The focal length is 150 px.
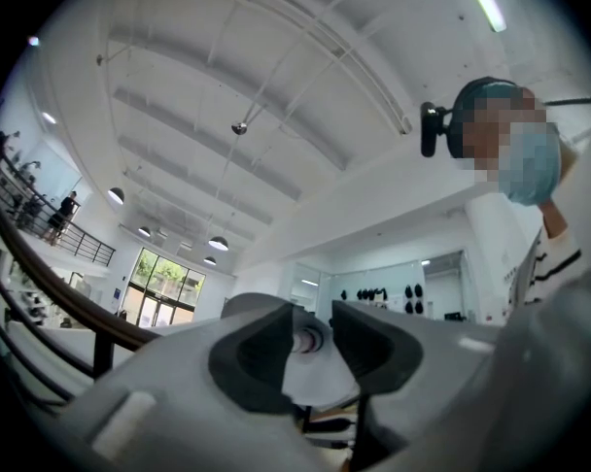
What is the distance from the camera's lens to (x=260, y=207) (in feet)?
14.958

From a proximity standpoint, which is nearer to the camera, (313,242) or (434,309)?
(313,242)

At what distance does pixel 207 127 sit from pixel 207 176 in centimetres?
149.1

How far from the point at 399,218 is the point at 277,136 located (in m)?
2.621

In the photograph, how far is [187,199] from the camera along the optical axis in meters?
4.496

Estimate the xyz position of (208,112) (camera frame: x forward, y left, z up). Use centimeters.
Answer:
(222.8, 183.0, 249.1)

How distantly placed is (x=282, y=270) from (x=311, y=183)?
2.345 meters

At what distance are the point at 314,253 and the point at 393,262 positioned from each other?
1.987m

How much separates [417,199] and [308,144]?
214.3 centimetres

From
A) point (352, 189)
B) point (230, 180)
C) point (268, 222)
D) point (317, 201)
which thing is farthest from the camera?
point (268, 222)

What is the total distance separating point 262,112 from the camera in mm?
2105

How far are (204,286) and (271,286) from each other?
3.878 metres

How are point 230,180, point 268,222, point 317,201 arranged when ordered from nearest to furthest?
point 317,201, point 230,180, point 268,222

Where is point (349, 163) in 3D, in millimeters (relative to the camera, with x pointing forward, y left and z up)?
(2672, -1081, 1477)

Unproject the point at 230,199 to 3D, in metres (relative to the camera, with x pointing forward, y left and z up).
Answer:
(4.354, 2.026, 1.123)

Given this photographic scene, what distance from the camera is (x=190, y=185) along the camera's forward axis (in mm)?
3938

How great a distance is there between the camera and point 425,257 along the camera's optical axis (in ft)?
8.133

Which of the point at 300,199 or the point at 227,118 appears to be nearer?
the point at 227,118

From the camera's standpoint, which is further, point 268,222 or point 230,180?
point 268,222

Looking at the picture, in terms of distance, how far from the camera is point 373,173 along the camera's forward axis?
198.0 cm

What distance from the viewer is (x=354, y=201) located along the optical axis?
212.2 centimetres

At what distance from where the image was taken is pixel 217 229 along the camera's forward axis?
18.068 feet

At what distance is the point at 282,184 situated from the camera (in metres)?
3.699
